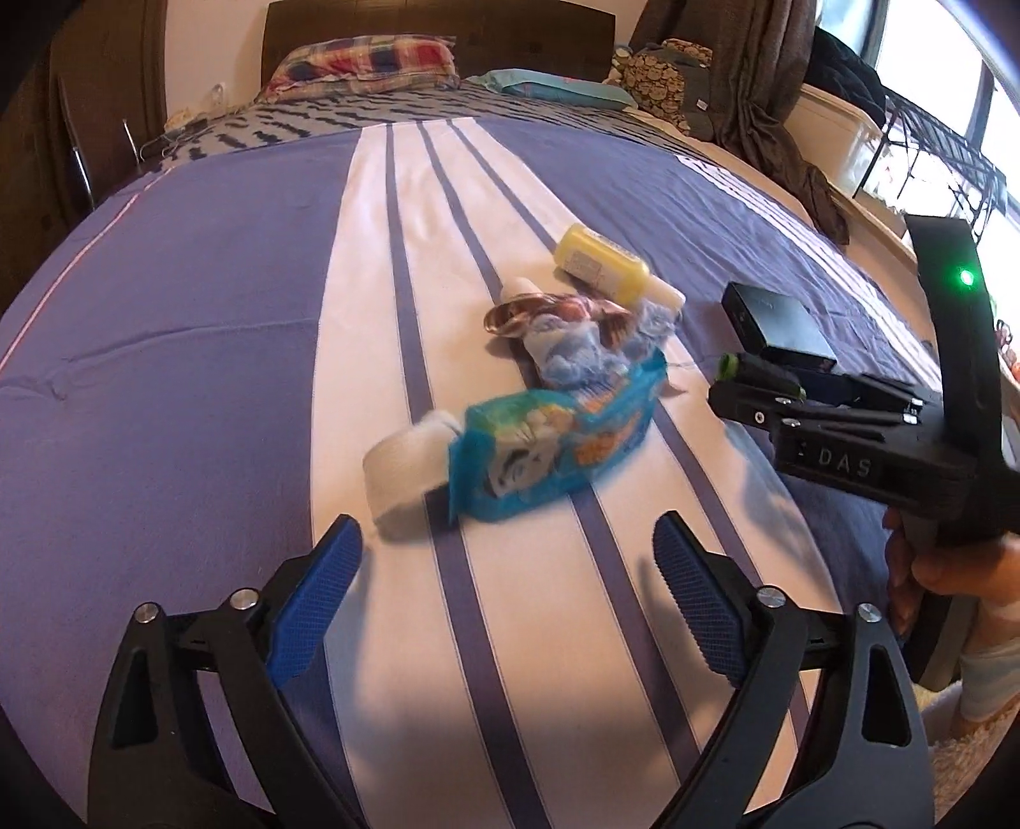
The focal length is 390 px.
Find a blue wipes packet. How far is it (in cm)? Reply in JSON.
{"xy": [556, 440], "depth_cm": 11.5}
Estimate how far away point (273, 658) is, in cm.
5.5
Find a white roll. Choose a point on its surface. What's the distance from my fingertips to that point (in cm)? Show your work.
Where the fingertips would meet: pixel (510, 514), depth ≈ 13.1 cm
White roll: pixel (403, 462), depth ≈ 10.9 cm
Forward = object depth - fingertip depth = 10.9 - 13.1 = -2.2 cm
Right of the fingertips ≈ -3.0 cm
Down from the fingertips ≈ -2.0 cm
Distance = √(forward² + right² + down²) = √((-2.2)² + (-3.0)² + (-2.0)²) = 4.2 cm
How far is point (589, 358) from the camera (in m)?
0.14
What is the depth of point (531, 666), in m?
0.10
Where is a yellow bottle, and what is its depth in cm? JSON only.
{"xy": [602, 263], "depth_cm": 21.0}
